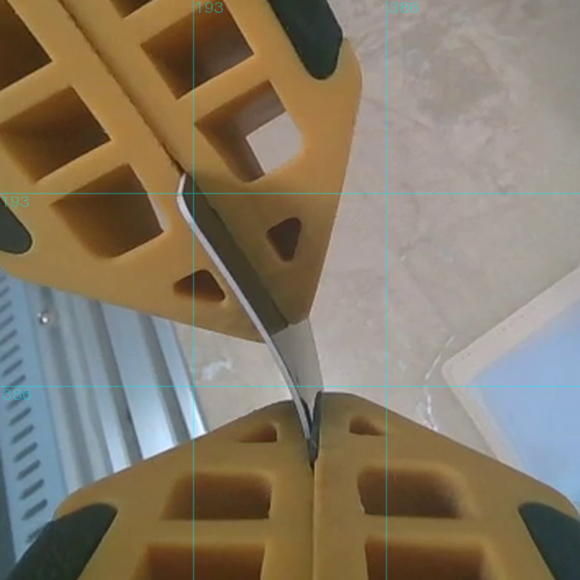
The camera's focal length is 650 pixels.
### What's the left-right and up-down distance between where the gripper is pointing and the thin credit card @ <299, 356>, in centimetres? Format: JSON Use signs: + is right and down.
{"right_cm": -0.3, "down_cm": -1.3}

